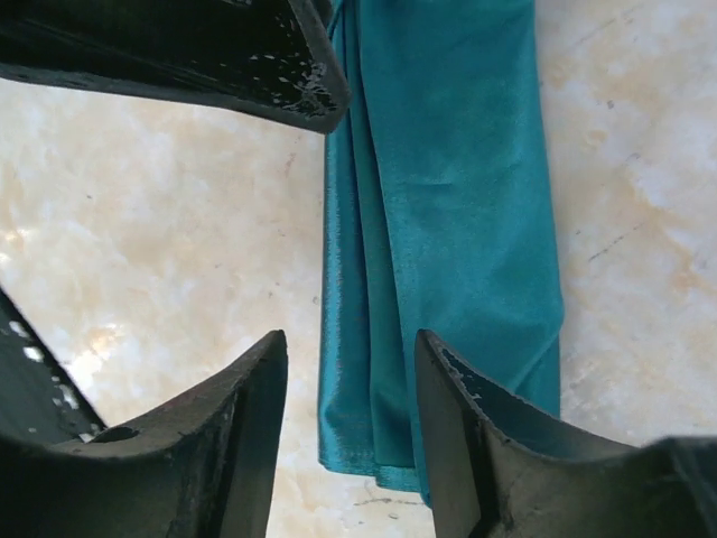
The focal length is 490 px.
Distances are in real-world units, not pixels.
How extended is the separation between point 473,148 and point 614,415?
0.12m

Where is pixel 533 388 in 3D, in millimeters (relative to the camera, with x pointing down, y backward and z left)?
(46, -183, -67)

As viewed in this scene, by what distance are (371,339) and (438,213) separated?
5.8 cm

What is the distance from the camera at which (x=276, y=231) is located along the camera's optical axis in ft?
0.74

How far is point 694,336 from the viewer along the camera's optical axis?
0.595 ft

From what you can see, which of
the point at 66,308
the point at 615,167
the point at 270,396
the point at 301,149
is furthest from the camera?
the point at 66,308

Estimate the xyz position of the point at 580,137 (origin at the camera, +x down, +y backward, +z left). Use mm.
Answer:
(-52, -190, -88)

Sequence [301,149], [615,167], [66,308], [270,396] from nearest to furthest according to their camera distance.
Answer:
[270,396] → [615,167] → [301,149] → [66,308]

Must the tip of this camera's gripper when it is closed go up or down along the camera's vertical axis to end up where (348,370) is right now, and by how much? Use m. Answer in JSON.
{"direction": "down", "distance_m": 0.021}

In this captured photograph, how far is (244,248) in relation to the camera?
23.0 centimetres

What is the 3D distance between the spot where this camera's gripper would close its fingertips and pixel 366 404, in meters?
0.06

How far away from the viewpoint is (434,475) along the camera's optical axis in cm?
11.1

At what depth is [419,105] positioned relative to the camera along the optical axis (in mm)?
193

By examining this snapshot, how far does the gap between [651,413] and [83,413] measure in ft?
0.90

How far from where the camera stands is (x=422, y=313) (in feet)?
0.63

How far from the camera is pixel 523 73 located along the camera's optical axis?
186mm

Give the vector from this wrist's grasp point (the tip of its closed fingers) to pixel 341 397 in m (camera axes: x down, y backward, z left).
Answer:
(0.032, -0.054, 0.005)

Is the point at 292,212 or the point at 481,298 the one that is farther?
the point at 292,212

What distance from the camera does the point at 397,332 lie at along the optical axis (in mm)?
198

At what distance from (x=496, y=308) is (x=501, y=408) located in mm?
105

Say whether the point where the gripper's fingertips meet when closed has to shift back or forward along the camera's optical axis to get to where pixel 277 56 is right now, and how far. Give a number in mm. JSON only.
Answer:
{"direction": "back", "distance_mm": 45}

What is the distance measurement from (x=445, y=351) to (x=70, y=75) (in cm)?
10.0

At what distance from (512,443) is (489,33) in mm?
170

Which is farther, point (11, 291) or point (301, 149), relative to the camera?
point (11, 291)

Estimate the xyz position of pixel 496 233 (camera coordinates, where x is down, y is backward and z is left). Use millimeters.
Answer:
(-14, -189, -54)

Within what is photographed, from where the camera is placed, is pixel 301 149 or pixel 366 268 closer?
pixel 366 268

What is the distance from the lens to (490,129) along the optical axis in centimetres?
19.0
